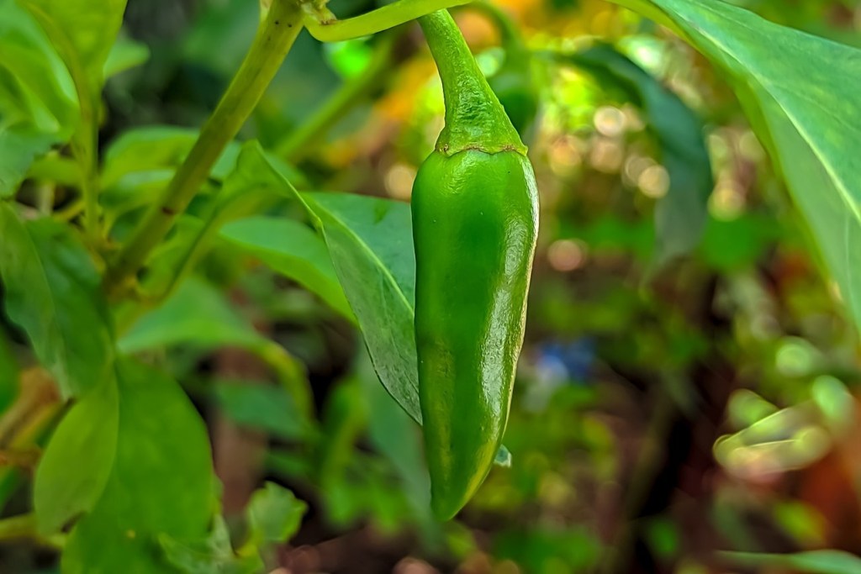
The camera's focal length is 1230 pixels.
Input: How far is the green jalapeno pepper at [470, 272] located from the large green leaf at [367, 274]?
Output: Approx. 1.5 inches.
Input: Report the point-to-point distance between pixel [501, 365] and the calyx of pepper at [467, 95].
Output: Approx. 1.9 inches.
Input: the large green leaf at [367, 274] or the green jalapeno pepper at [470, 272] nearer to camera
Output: The green jalapeno pepper.
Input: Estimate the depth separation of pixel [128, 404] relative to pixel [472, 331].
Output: Approx. 3.2 inches.
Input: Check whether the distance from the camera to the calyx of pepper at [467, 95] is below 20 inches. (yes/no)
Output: Yes.
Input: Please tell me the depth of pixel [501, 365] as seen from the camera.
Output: Approx. 8.4 inches.
